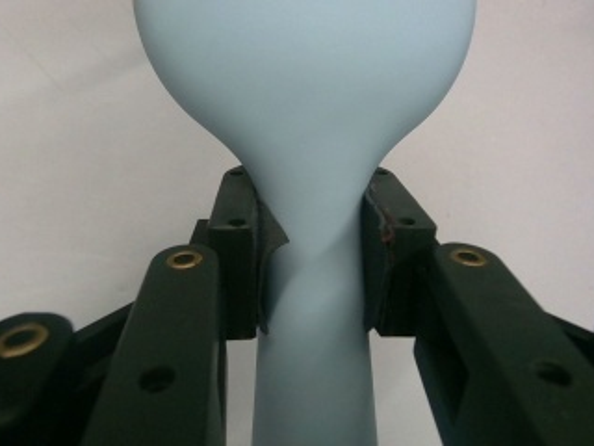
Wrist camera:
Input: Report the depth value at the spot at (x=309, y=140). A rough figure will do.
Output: 8 centimeters.
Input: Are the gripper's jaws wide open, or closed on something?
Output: Closed on an object
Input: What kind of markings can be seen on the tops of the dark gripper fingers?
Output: Round holes, some brass-rimmed
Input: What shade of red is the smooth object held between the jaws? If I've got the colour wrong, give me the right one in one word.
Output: Blue
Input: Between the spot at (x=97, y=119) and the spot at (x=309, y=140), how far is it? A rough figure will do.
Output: 16 centimeters.
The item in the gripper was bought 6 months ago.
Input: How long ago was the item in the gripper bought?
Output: 6 months ago
